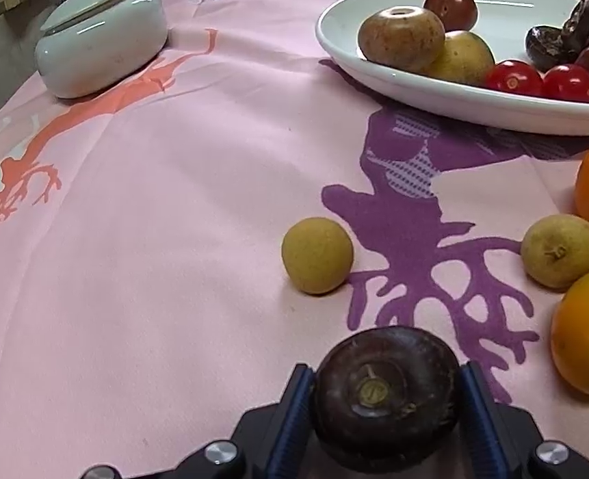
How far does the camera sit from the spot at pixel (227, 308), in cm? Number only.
15.2

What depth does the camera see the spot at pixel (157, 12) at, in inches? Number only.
13.8

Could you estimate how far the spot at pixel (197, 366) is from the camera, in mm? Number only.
138

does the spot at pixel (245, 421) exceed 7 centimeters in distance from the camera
Yes

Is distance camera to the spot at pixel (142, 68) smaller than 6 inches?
No

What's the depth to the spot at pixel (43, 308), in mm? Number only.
170

